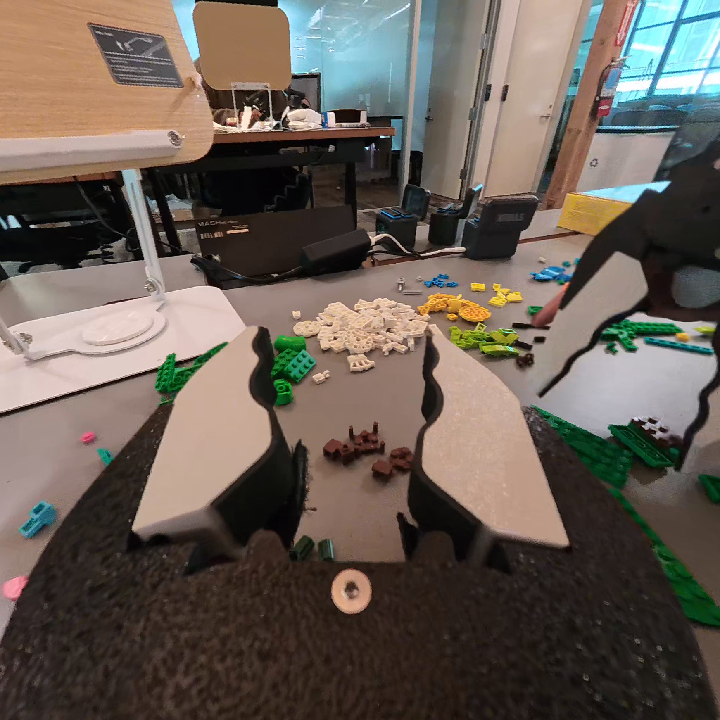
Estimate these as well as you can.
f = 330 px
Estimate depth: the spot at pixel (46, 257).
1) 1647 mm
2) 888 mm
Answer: 1
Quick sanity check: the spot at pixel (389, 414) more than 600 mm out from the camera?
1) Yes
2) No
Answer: 2
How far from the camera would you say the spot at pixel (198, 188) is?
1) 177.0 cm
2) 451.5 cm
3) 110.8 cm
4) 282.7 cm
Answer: 1
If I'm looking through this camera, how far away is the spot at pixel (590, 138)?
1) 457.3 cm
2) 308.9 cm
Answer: 2
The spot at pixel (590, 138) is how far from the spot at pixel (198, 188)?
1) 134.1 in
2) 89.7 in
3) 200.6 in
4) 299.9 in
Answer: 1
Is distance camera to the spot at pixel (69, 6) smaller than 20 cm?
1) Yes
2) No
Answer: 2
